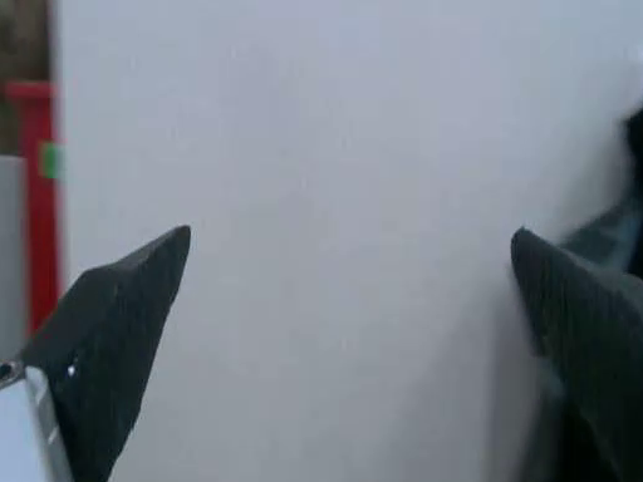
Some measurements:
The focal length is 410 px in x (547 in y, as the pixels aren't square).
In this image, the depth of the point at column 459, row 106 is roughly 39.2 cm.
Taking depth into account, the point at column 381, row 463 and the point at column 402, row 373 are 8.4 cm apart.
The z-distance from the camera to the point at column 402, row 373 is 43.3 cm.
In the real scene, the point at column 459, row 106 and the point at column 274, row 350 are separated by 26.7 cm, point to point.
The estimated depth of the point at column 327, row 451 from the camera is 45.4 cm.
